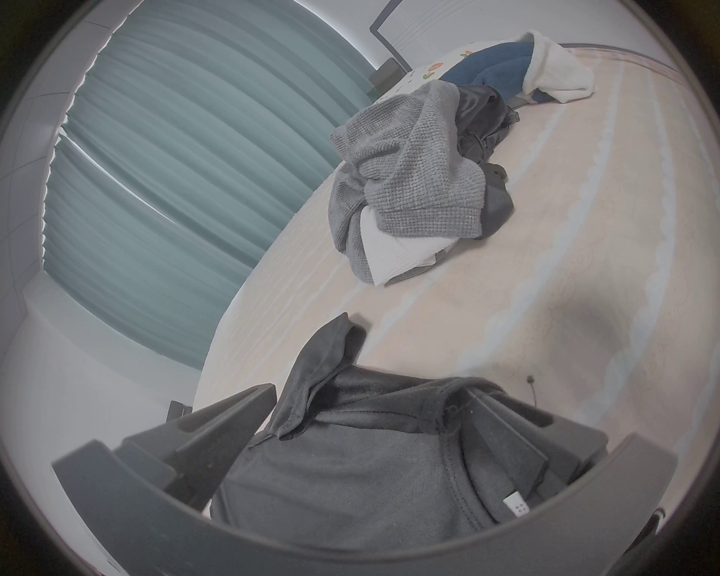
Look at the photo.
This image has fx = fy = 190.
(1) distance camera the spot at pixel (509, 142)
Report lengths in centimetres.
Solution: About 17.4 centimetres.
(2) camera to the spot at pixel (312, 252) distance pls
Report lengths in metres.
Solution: About 0.423 metres from the camera.
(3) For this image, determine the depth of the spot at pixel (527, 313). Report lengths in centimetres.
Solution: It's 10.1 centimetres away.
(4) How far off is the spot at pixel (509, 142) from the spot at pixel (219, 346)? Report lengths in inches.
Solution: roughly 43.8 inches
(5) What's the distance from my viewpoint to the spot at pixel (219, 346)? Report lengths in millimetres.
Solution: Estimated at 754 millimetres.
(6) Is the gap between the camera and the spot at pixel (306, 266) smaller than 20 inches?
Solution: yes
